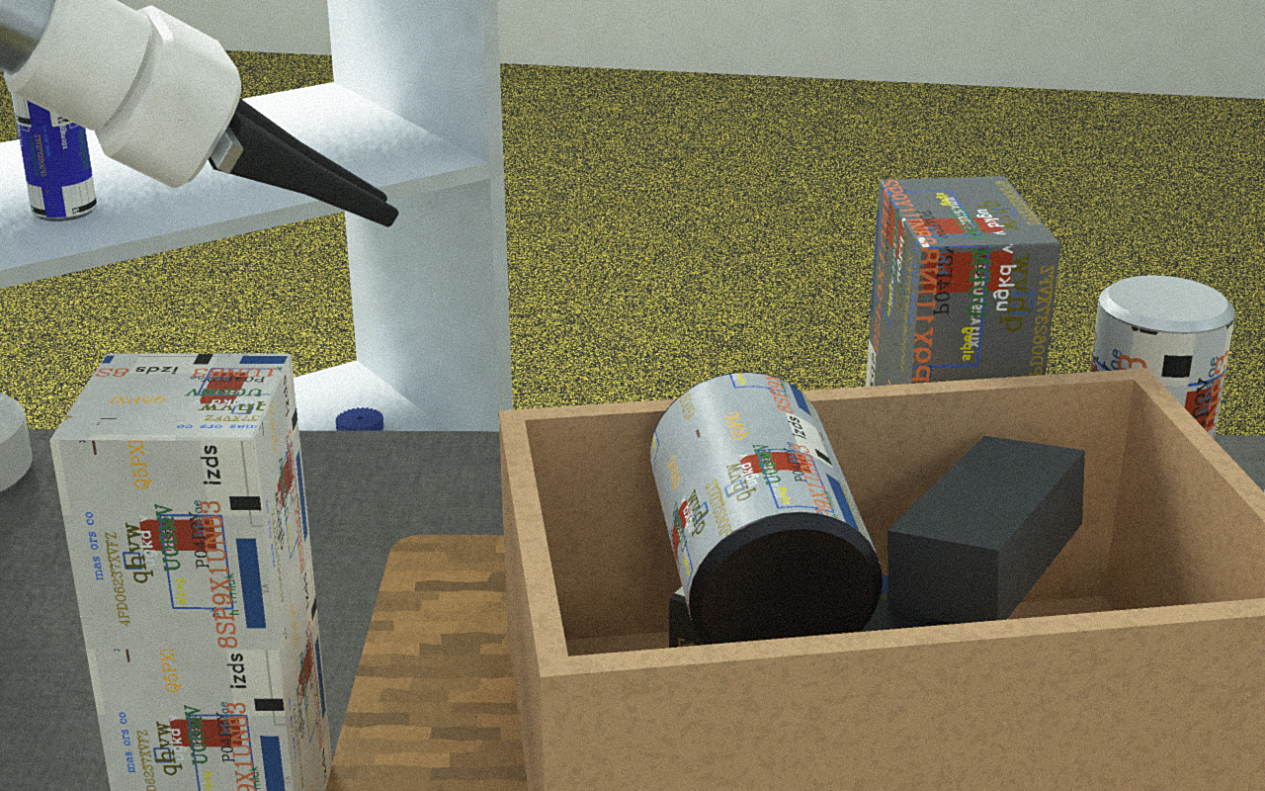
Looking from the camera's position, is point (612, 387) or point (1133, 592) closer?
point (1133, 592)

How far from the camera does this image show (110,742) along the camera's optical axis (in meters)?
0.64

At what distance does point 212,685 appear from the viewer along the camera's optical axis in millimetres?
628

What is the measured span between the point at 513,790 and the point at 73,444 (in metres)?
0.24

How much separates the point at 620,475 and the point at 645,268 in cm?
228.0

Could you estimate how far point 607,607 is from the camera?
2.631 feet

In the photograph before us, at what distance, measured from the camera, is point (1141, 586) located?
79.3cm

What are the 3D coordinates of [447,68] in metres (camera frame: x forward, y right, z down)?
(1.573, -0.169, -0.298)

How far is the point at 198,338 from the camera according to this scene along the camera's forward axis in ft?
9.11

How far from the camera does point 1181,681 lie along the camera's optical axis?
2.046 ft

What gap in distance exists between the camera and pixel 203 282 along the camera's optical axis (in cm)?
298.5

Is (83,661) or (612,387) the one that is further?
(612,387)

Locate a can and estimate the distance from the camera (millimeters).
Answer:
(761, 514), 631 millimeters

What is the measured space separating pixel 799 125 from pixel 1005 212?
9.772 feet

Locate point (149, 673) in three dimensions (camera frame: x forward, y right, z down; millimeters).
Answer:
(626, -175, 101)

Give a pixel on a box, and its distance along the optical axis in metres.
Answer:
(196, 572), 0.607 metres

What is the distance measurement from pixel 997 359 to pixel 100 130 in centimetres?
42.1

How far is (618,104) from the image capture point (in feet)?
12.82

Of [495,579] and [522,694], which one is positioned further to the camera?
[495,579]
